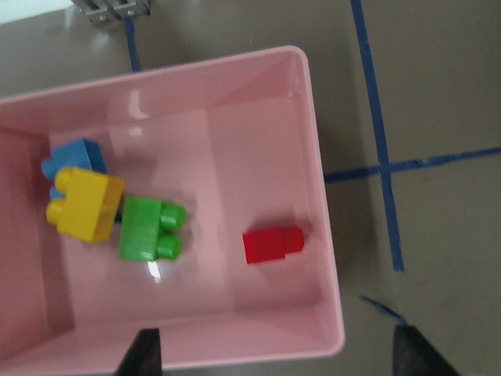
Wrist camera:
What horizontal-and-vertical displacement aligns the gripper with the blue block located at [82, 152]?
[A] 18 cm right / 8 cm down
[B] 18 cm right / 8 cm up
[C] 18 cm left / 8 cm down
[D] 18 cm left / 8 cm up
D
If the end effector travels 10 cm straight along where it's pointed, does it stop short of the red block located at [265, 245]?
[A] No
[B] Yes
B
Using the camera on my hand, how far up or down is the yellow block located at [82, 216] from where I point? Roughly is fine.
2 cm up.
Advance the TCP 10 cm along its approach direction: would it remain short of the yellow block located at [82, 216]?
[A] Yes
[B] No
A
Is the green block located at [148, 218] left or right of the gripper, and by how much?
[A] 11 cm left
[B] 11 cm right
A
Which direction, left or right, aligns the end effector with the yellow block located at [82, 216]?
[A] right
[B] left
B
